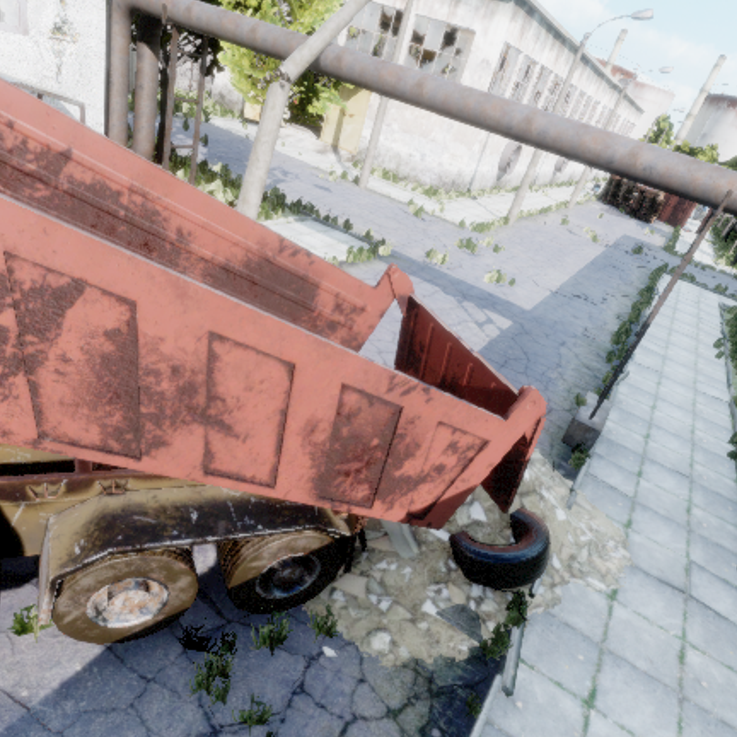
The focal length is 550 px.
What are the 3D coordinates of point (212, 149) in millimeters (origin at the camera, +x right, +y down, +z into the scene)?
(-7499, -10312, 27029)

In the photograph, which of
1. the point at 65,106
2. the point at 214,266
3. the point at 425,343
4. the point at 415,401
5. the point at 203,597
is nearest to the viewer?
the point at 415,401

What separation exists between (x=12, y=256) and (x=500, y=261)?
73.1ft

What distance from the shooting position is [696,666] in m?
6.99

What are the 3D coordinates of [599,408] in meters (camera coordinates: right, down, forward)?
(4.94, 0.91, 11.84)

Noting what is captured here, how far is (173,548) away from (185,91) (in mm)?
45223

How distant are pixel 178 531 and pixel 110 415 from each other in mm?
1612

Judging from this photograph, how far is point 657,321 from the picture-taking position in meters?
22.2

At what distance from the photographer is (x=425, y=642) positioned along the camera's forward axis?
6.06 m

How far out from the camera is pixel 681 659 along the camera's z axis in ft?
23.0

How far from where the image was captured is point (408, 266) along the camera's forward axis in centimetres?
1919

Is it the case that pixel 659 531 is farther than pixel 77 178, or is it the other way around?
pixel 659 531

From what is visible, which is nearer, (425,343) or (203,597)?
(203,597)

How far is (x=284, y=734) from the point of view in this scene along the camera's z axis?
15.7ft

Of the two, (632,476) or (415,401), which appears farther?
(632,476)

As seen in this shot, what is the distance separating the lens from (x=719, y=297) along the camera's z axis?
30315 millimetres

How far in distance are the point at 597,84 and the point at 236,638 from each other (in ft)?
200

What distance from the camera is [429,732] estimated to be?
5.20 meters

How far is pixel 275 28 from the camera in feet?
39.8

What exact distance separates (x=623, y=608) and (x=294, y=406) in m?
6.25

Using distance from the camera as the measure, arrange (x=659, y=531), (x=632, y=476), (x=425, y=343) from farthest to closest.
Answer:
1. (x=632, y=476)
2. (x=659, y=531)
3. (x=425, y=343)

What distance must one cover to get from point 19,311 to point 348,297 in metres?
4.80

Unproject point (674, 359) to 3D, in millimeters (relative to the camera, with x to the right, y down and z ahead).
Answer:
(10109, -220, 18539)
